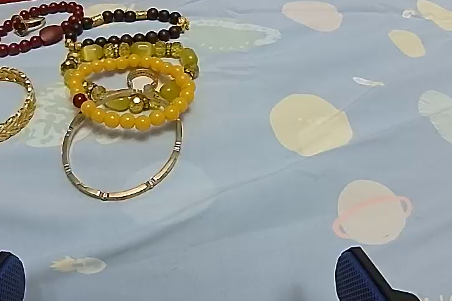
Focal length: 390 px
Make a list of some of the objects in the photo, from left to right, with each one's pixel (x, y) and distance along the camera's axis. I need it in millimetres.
yellow bead bracelet: [172, 90]; 205 mm
black bead bracelet: [177, 23]; 253 mm

